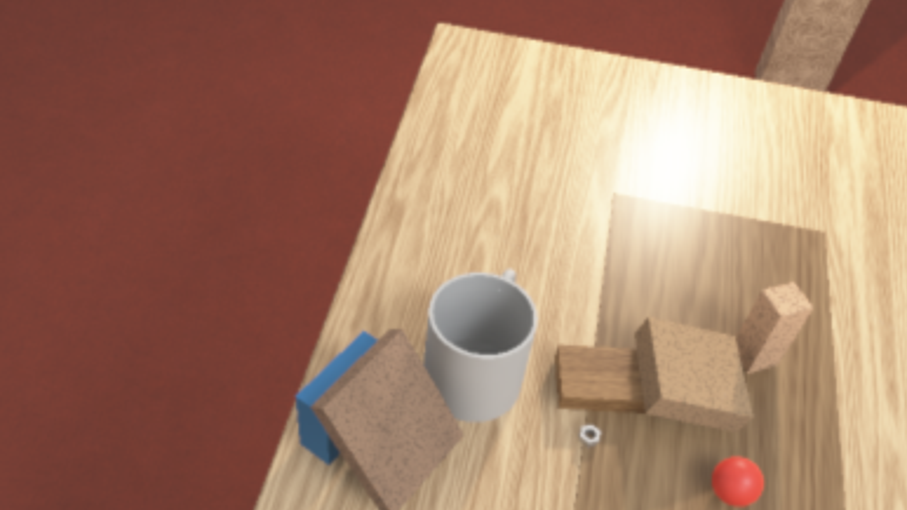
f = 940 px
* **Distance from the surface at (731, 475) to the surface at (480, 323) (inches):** 9.7
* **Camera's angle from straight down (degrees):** 42
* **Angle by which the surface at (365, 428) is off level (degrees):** 51
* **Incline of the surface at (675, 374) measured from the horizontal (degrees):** 15
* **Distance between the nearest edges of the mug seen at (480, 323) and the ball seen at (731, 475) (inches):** 6.8
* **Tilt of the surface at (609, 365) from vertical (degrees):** 90
